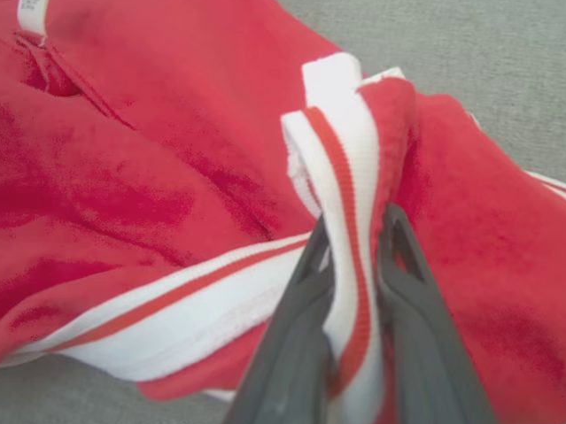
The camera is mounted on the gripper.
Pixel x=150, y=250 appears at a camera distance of 14 centimetres.
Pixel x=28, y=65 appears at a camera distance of 19 centimetres.
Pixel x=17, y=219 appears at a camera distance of 15 centimetres.
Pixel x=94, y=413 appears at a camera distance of 14 centimetres.
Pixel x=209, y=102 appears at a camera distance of 16 centimetres.
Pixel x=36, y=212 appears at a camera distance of 15 centimetres.
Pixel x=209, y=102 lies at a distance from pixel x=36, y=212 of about 6 centimetres.
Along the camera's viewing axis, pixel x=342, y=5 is 21 centimetres out.
